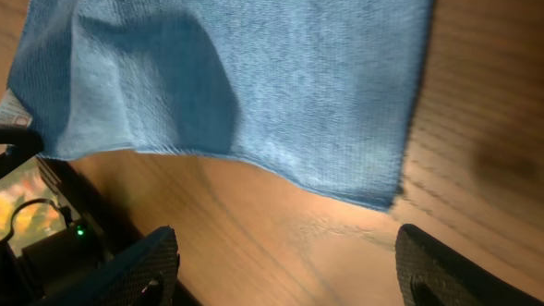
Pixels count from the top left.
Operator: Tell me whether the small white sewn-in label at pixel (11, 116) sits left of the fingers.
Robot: yes
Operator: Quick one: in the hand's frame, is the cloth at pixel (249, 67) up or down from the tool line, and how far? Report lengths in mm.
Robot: up by 40
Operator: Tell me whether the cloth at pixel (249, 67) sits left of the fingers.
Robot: yes
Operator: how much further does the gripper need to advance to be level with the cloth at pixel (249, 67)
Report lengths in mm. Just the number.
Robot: 84
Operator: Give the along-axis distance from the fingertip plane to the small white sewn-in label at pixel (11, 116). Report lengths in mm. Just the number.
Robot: 122
